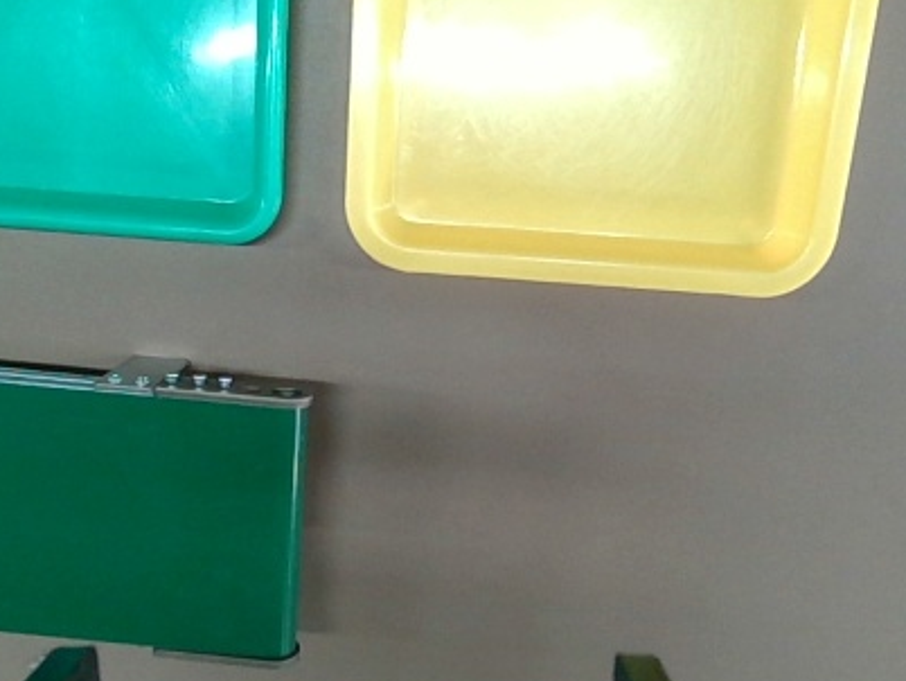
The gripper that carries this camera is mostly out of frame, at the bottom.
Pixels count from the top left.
<question>What's the approach-axis offset to the yellow tray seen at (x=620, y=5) from the fingertips? (in metres) Leave out the unit.</question>
<answer>0.329</answer>
<question>Tell me which way, left or right, the TCP should go for the yellow tray.</question>
<answer>right</answer>
<question>image from the wrist: is it up or down to get on the yellow tray</question>
<answer>up</answer>
